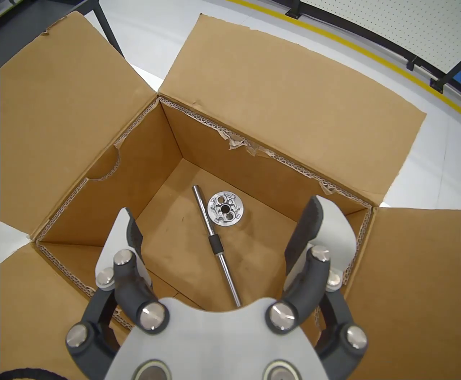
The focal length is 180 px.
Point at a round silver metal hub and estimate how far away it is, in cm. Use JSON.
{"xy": [224, 209], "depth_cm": 28.5}
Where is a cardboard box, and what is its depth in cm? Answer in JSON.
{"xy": [92, 144], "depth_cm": 20.1}
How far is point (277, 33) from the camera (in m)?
1.422
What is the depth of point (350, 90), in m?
0.188
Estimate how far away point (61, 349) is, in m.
0.124
